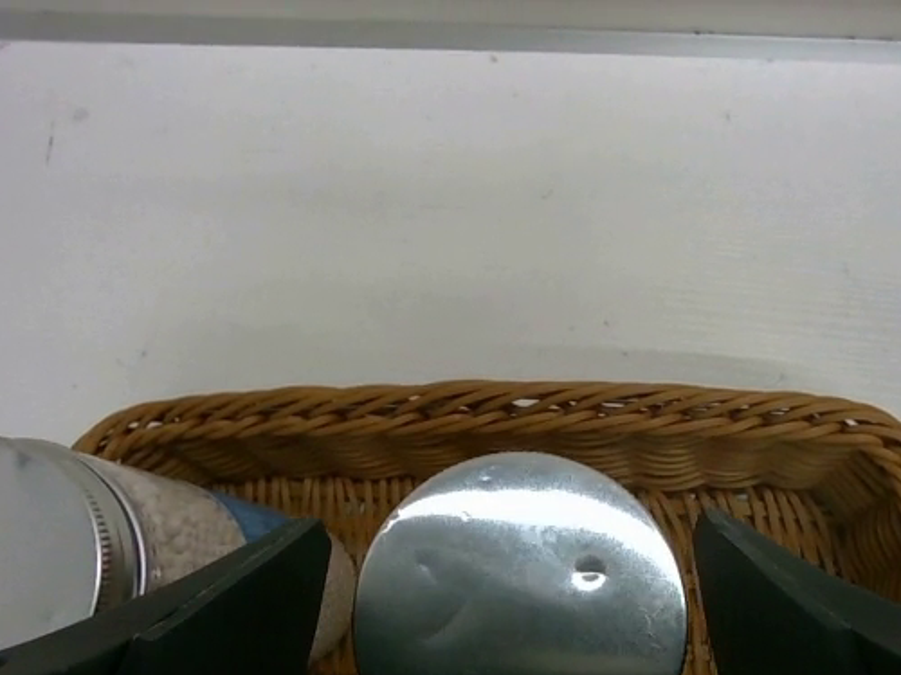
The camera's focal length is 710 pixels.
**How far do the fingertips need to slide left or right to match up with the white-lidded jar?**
Left: 80 mm.

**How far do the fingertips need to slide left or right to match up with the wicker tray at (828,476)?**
Right: 108 mm.

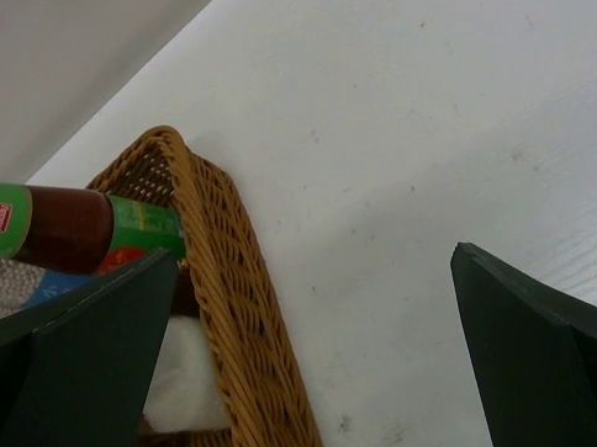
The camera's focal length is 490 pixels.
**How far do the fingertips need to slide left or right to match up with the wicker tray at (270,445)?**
Left: 23 mm.

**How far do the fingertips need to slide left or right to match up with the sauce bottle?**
Left: 141 mm.

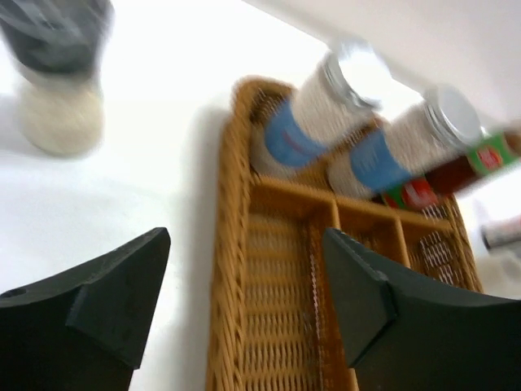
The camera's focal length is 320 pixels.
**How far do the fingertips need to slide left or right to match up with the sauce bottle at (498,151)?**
Right: 220 mm.

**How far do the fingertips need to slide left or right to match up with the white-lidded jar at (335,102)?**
Right: 65 mm.

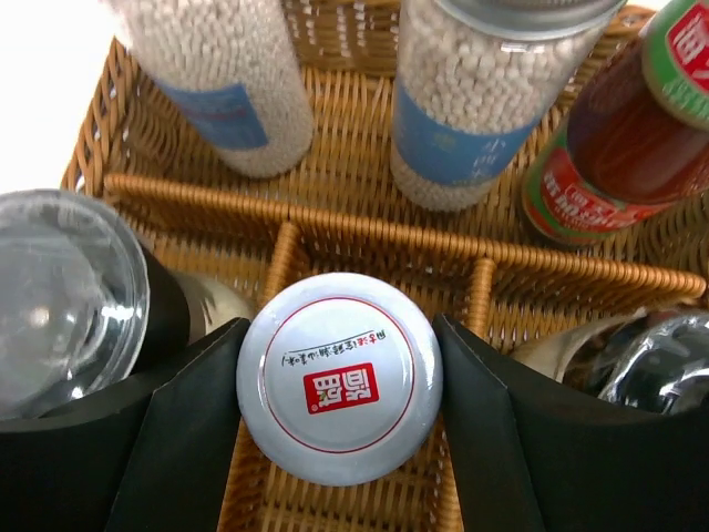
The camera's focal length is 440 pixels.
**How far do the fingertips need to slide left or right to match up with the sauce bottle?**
Right: 87 mm.

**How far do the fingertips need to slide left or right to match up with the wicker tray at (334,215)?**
Left: 4 mm.

